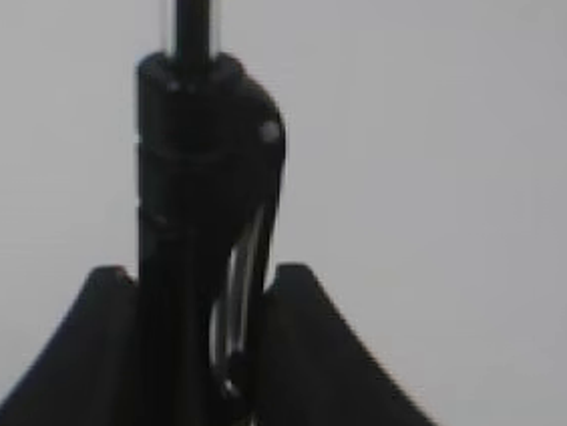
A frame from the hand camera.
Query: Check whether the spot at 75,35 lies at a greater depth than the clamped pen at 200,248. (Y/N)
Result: Y
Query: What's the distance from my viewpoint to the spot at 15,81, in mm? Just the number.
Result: 520
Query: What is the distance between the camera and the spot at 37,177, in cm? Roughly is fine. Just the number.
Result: 46
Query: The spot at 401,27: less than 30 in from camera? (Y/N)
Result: Y
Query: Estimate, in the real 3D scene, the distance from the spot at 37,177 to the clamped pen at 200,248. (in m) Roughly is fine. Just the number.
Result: 0.37
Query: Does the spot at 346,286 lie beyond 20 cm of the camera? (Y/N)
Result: Y
